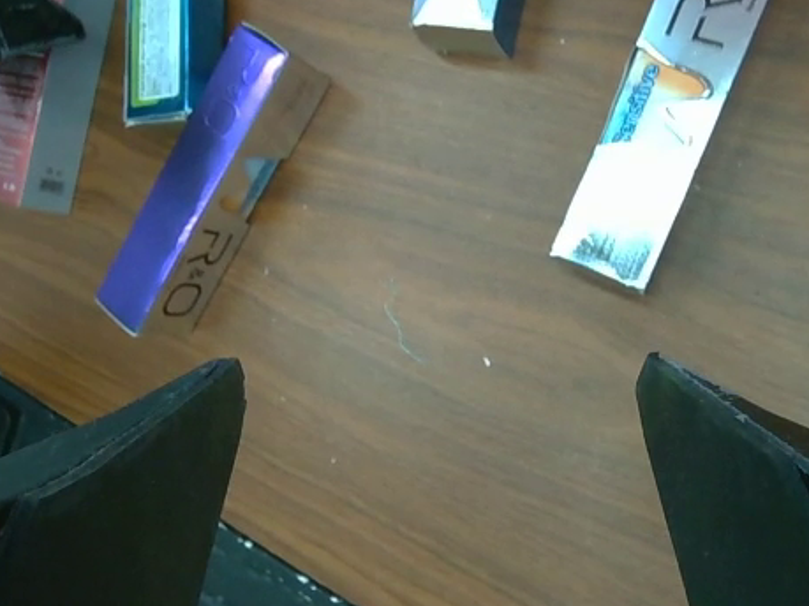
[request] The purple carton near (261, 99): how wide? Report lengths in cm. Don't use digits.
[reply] Five centimetres.
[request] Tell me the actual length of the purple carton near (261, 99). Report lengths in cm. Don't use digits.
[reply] Eighteen centimetres.
